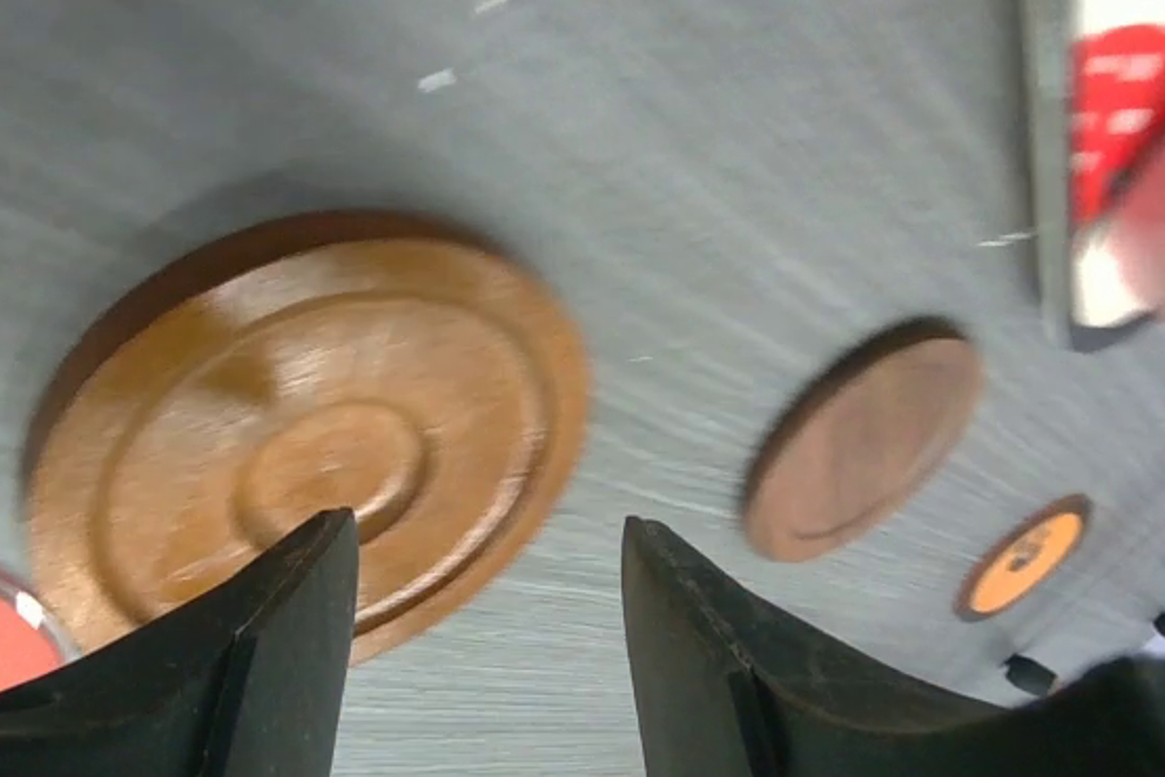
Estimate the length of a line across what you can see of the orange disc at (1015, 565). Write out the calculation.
Real span: about 7.9 cm
Endpoints: (963, 615), (1086, 500)
Span in the image = sqrt((1086 - 963)^2 + (615 - 500)^2) = 168 px
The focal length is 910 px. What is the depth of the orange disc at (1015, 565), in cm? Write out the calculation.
Depth = focal length * real span / span in the image = 910 * 7.9 / 168 = 42.8 cm
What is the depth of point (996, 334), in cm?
28.4
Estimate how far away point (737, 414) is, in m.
0.24
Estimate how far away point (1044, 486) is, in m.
0.39
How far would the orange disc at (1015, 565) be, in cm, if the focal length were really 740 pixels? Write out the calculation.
Depth = focal length * real span / span in the image = 740 * 7.9 / 168 = 34.8 cm
